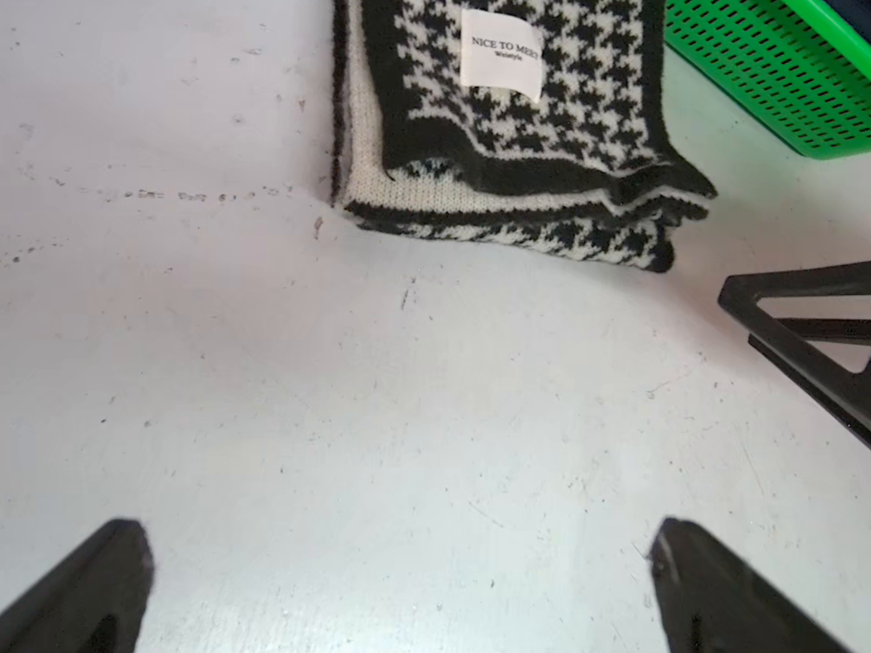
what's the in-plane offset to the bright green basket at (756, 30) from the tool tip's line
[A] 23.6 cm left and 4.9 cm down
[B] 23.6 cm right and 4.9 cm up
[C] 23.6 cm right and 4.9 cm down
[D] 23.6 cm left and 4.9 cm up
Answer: [B] 23.6 cm right and 4.9 cm up
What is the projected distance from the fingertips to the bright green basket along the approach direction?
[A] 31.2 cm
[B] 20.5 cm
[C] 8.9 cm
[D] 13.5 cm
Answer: [A] 31.2 cm
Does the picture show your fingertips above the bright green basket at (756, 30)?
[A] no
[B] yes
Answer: [A] no
